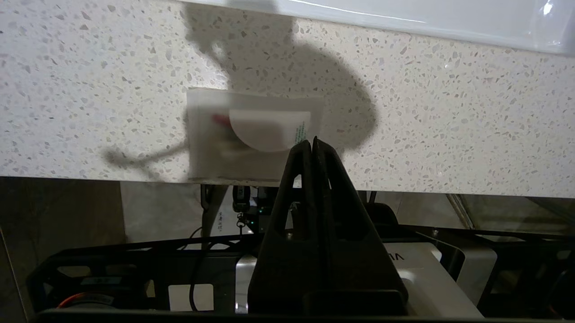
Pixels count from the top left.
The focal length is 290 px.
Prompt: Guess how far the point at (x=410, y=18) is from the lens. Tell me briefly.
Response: That's 210 mm.

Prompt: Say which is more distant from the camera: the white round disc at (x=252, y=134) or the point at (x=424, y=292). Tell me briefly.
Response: The point at (x=424, y=292) sits farther back.

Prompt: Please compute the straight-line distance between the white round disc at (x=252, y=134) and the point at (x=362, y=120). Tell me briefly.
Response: I get 88 mm.

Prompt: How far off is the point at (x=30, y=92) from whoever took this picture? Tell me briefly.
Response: Estimated at 193 mm.

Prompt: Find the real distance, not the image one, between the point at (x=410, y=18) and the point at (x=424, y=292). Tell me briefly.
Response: Just about 286 mm.

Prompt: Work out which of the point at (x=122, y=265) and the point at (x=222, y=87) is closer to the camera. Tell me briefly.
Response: Closer: the point at (x=222, y=87)

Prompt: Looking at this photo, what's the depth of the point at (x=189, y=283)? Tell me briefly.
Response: It's 361 mm away.

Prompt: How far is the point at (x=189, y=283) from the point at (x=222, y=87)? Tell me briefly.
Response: About 265 mm.

